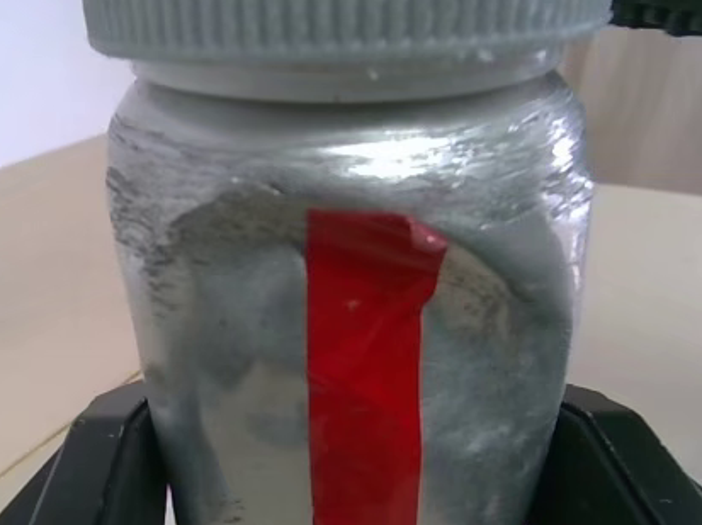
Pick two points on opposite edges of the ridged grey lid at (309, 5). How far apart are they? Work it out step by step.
Real size ≈ 4.8 cm
Endpoints: (85, 5), (609, 5)
Apparent size = 609 - 85 = 524 px
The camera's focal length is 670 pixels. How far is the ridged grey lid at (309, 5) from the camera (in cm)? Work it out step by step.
Depth = focal length * real size / apparent size = 670 * 4.8 / 524 = 6.1 cm
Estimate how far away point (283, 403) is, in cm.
6.5
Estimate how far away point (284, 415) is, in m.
0.07
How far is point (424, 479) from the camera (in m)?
0.07
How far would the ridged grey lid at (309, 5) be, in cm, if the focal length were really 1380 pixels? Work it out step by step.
Depth = focal length * real size / apparent size = 1380 * 4.8 / 524 = 12.6 cm
